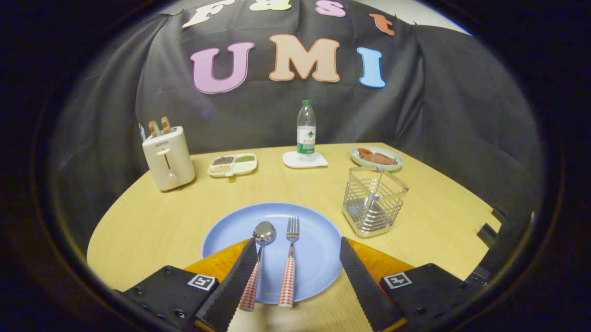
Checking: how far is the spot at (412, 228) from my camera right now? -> Seen from the camera, the spot at (412, 228) lies at a depth of 237 millimetres.
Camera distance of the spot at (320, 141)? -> The distance between the camera and the spot at (320, 141) comes out to 817 millimetres.
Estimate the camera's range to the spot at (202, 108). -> The distance between the lens and the spot at (202, 108) is 640 millimetres.
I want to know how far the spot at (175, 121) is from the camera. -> In camera coordinates, the spot at (175, 121) has a depth of 629 millimetres.
